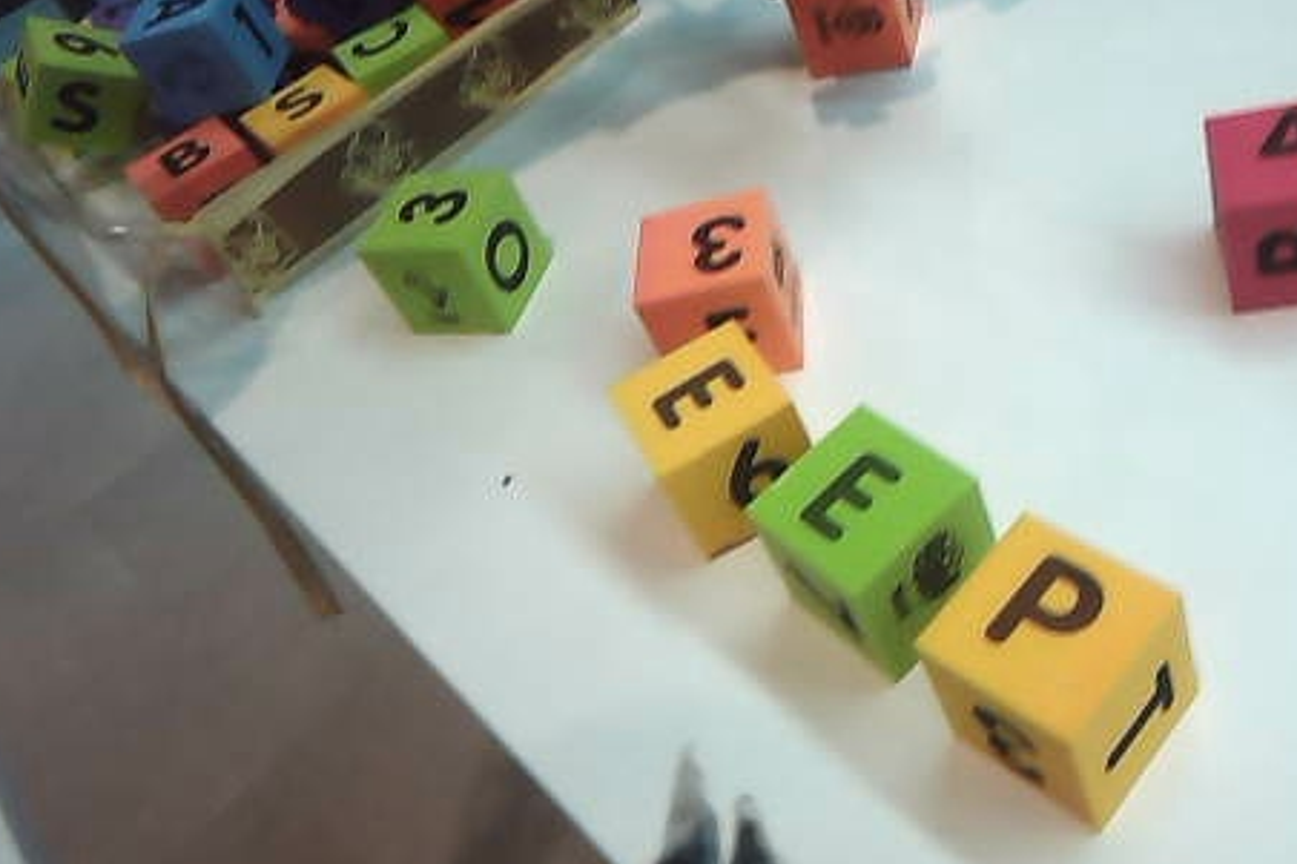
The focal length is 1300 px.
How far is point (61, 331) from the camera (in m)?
2.062
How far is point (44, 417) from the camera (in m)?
1.913
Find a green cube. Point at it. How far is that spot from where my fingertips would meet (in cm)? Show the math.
Where the fingertips would meet: pixel (721, 842), depth ≈ 9.6 cm
Green cube: pixel (873, 526), depth ≈ 37.1 cm
Forward = object depth - fingertip depth = 37.1 - 9.6 = 27.5 cm
Right of the fingertips ≈ 1.8 cm
Down from the fingertips ≈ 1.8 cm
Total distance = √(forward² + right² + down²) = √(27.5² + 1.8² + 1.8²) = 27.6 cm
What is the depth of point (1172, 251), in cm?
48.7
